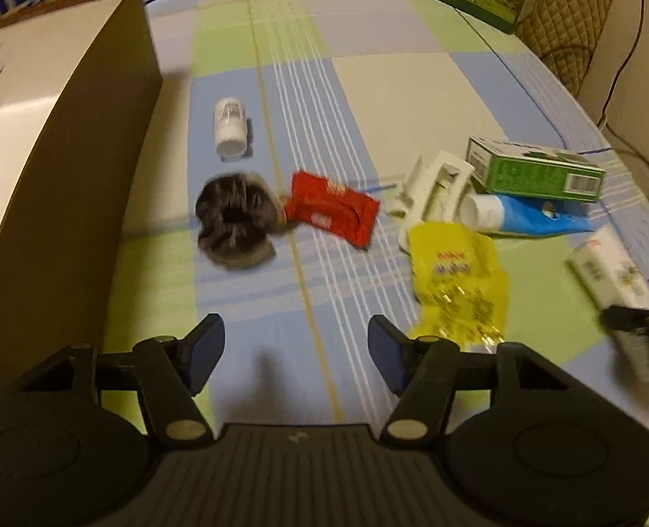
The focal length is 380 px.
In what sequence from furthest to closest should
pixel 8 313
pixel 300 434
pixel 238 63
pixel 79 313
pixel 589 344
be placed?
1. pixel 238 63
2. pixel 589 344
3. pixel 79 313
4. pixel 8 313
5. pixel 300 434

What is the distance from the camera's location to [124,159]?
0.245 meters

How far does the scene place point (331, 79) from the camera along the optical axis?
0.332 metres

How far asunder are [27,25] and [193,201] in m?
0.255

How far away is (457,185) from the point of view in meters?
0.252

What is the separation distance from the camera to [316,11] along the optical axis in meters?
0.395

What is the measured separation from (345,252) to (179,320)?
117mm

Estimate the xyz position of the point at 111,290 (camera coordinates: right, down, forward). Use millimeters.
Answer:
(-143, 21, 227)

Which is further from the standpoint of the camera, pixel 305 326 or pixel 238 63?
pixel 238 63

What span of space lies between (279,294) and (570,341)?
21.0cm

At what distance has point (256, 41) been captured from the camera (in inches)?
14.00

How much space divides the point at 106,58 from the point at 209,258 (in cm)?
15.5

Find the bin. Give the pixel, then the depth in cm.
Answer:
(68, 121), 15.8 cm

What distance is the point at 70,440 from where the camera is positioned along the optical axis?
0.050 meters

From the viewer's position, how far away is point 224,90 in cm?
31.7

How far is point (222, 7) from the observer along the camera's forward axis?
393 millimetres

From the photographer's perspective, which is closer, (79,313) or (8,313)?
(8,313)

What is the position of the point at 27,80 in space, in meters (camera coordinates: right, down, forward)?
(-0.312, -0.187, 0.272)
